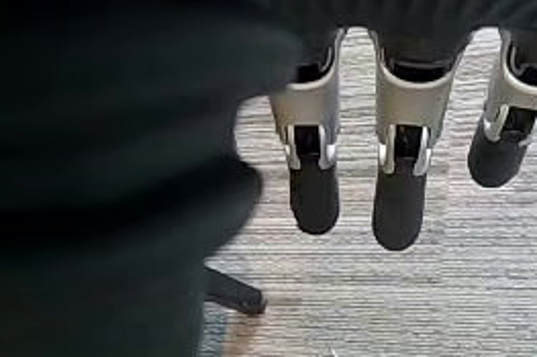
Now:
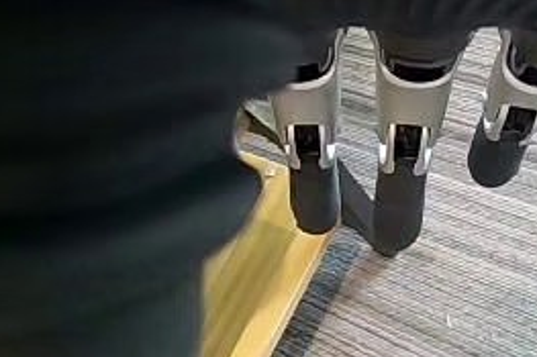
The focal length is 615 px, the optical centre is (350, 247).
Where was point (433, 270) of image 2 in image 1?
[305, 310]
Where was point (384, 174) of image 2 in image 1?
on the gripper
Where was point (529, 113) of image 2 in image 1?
on the gripper
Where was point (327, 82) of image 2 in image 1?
on the gripper
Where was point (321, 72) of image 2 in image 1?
on the gripper
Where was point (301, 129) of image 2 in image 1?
on the gripper
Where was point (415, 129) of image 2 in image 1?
on the gripper
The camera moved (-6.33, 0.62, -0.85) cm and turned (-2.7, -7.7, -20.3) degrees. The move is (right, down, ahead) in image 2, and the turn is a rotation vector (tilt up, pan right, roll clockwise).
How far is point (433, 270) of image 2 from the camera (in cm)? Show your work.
Match in image 1: (305, 310)
Lens distortion: small
Corrected for the turn = (305, 310) rotated by (2.7, 7.7, 20.3) degrees = (372, 276)
Parallax in x = 372 − 433 = -61 px
Pixels from centre = 372 − 350 = 22 px
Depth = (focal length × move right − pixels from centre × move ahead) / parallax = (615 × (-6.33) − 22 × (-0.85)) / (-61) = (-3892.95 − (-18.7)) / (-61) = -3874.25 / (-61) = 63.5 cm
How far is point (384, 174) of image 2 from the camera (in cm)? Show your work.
Match in image 1: it moves with the camera, so can't triangulate
Depth ≈ 16.8 cm
